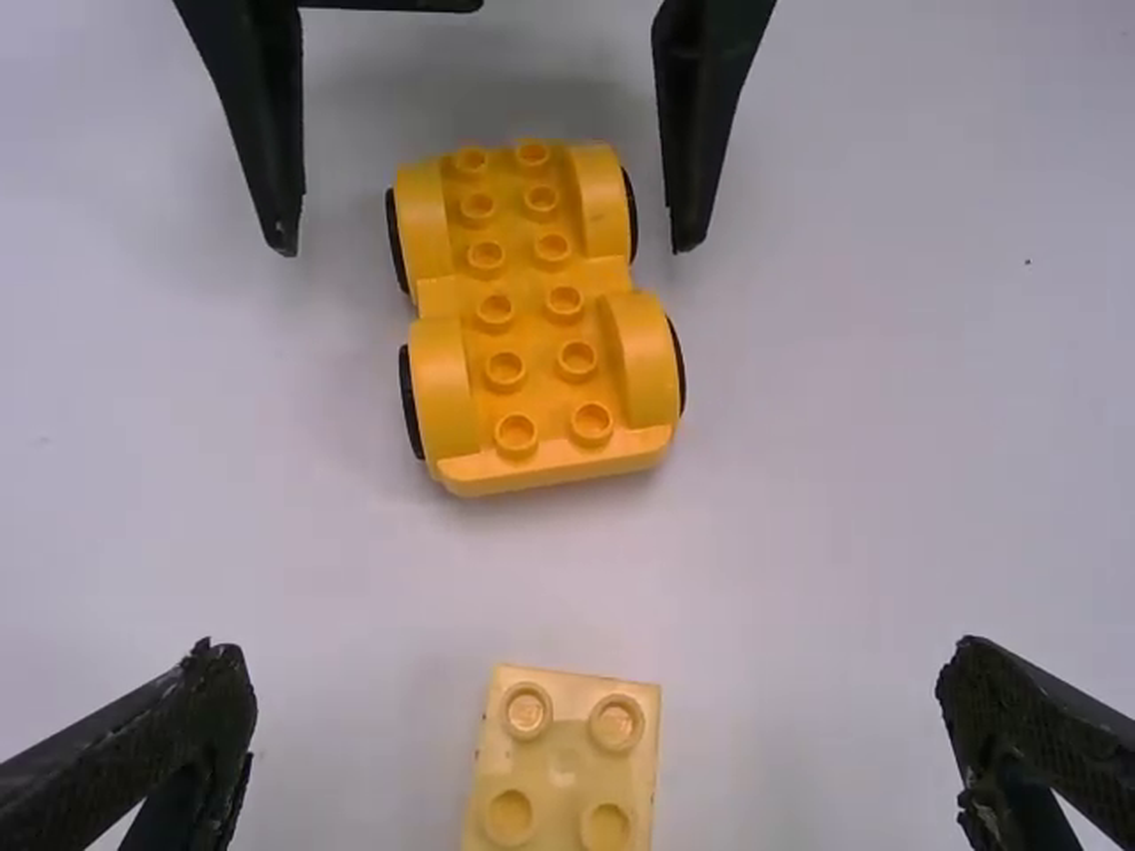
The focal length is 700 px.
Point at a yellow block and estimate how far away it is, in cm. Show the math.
Position in the image: (564, 775)
Endpoints: (477, 757), (655, 773)
Span in the image = sqrt((655 - 477)**2 + (773 - 757)**2) = 179 px
Physical span ~ 3.1 cm
Depth = focal length * physical span / span in the image = 700 * 3.1 / 179 = 12.1 cm
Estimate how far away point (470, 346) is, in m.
0.154
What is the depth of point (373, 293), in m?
0.187
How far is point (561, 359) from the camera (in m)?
0.151
